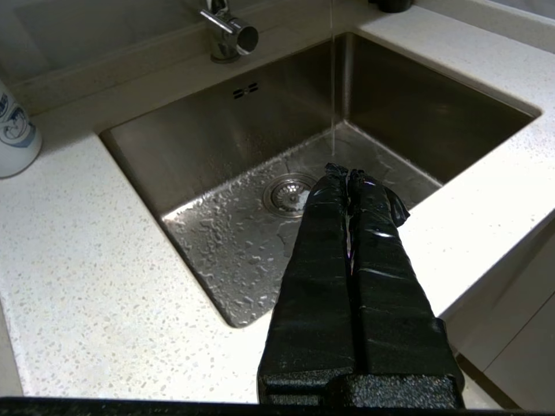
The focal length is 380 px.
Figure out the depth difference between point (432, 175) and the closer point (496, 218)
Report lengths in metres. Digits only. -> 0.336
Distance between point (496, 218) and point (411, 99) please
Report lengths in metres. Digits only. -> 0.365
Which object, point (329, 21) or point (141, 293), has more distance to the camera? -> point (329, 21)
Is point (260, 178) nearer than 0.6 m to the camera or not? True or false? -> False.
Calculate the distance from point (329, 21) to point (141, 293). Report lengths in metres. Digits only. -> 0.620
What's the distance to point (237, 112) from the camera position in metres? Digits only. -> 0.685
